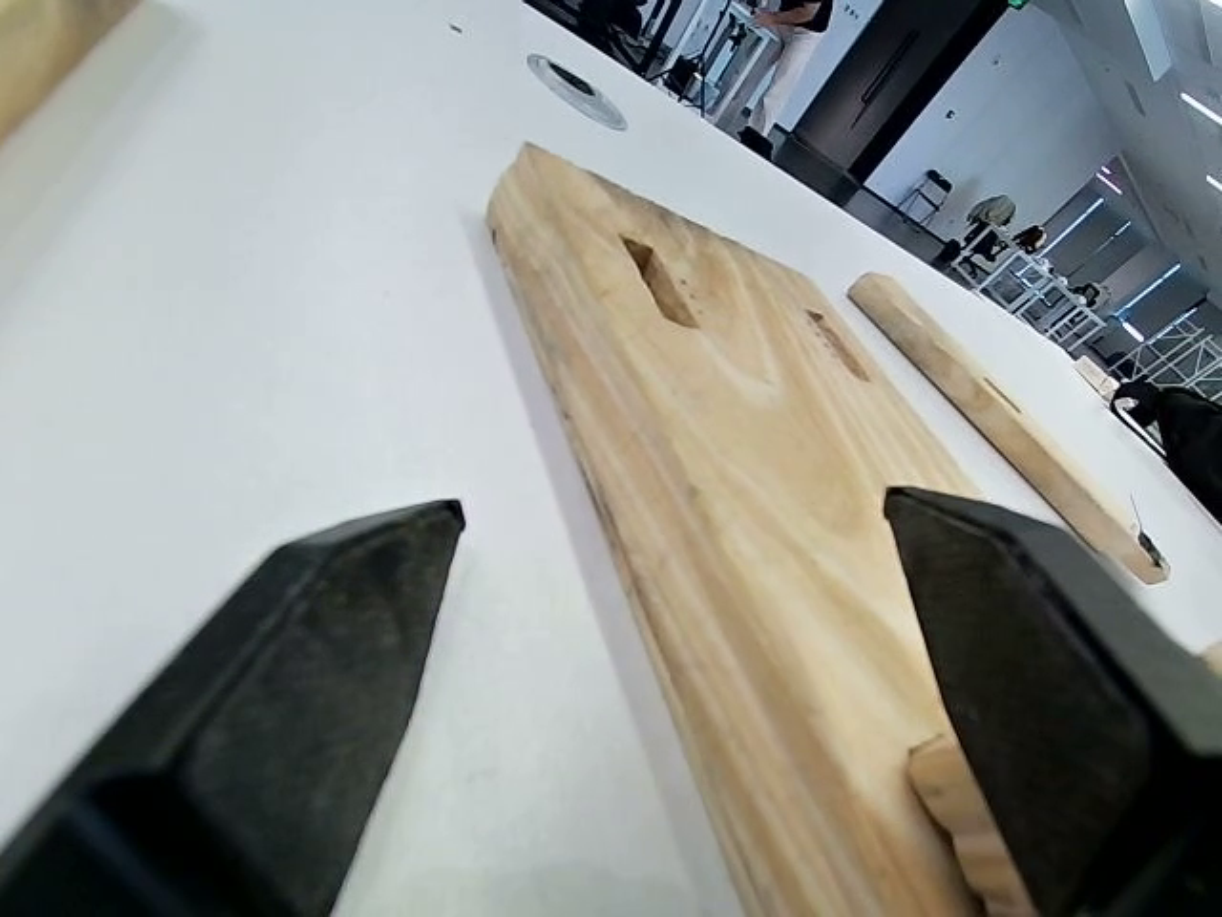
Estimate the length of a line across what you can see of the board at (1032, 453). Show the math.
Physical size ≈ 25.7 cm
Opposite edges: (859, 280), (1160, 581)
Size in pixels = √((1160 - 859)² + (581 - 280)²) = 426 px
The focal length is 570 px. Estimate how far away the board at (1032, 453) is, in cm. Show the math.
Distance = focal length · physical size / size in pixels = 570 · 25.7 / 426 = 34.4 cm
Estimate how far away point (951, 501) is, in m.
0.085
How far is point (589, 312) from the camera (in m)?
0.148
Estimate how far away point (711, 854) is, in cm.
10.1
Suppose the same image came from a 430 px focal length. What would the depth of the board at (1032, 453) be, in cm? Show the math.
Distance = focal length · physical size / size in pixels = 430 · 25.7 / 426 = 25.9 cm
